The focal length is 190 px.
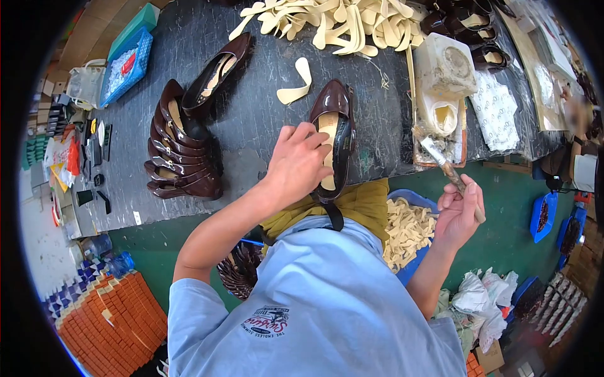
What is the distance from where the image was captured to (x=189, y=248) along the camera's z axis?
269mm

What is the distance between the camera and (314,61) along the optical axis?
14.18 inches

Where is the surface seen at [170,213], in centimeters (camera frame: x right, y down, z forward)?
(-44.4, 7.7, 46.6)

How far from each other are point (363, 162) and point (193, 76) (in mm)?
495

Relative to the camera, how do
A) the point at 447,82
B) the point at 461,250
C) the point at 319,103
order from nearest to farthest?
the point at 447,82 → the point at 319,103 → the point at 461,250

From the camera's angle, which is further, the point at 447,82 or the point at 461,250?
the point at 461,250

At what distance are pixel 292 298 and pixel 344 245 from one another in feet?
0.527

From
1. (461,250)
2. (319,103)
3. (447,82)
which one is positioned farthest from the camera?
(461,250)

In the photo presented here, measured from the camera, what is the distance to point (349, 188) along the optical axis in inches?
21.44

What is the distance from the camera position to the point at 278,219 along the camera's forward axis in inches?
20.32

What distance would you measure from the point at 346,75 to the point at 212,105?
323mm

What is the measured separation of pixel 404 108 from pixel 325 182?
23.9cm

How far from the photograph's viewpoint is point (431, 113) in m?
0.324

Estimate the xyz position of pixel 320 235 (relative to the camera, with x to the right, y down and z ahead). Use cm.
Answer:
(1.1, 10.0, 40.6)

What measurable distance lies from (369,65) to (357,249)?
397mm

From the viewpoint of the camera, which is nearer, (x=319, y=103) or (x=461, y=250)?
(x=319, y=103)

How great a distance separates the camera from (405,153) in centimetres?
38.4

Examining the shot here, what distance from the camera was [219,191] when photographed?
16.60 inches

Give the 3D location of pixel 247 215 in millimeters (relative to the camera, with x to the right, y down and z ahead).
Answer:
(-102, 40, 274)

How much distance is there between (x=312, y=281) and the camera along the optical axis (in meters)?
0.313

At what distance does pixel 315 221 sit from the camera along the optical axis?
473 millimetres

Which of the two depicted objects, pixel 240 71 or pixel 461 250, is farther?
pixel 461 250

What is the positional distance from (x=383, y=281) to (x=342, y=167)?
0.235 meters
